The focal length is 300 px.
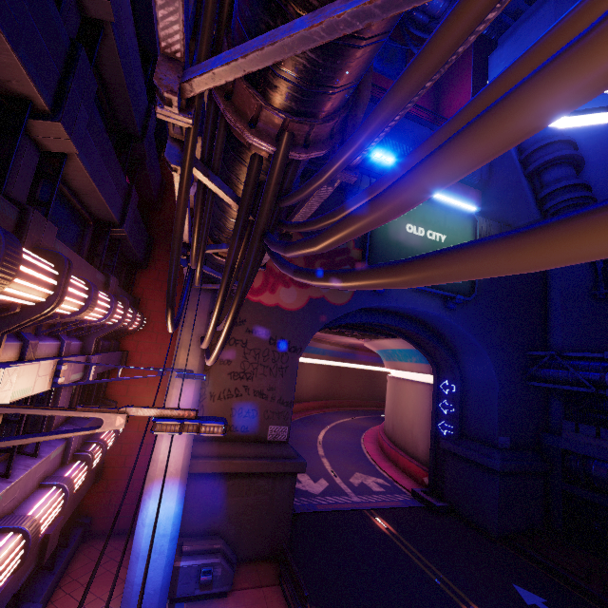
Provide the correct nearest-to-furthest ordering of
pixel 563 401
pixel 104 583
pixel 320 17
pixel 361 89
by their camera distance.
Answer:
pixel 320 17 → pixel 361 89 → pixel 104 583 → pixel 563 401

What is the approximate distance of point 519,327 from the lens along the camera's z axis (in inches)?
791

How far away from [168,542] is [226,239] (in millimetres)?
8577

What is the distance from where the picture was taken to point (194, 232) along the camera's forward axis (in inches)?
208

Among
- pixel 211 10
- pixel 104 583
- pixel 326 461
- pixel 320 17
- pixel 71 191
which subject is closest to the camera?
pixel 320 17

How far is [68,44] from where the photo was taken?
4.99 m

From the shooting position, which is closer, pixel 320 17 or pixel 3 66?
pixel 320 17

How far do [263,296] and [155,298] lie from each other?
524 cm

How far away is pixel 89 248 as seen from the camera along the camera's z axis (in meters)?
8.90

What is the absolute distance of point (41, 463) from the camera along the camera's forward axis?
6988mm

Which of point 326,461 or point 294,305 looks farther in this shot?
point 326,461

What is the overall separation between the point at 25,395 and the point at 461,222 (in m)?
20.7

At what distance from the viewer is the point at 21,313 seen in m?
4.65

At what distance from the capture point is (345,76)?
2744 millimetres

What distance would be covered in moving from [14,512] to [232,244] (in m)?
7.01

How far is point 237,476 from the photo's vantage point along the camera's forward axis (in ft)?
41.4

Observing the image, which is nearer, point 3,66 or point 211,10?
point 211,10

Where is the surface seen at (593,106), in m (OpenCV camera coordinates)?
(21.19, -14.44, 22.27)

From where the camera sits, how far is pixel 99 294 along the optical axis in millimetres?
7051

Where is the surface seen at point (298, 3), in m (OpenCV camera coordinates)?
(-0.04, -2.14, 2.17)

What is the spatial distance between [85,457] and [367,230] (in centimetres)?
1104

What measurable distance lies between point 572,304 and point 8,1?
27381 mm

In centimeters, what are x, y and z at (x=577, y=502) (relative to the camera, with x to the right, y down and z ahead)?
(1575, 1142, 1753)
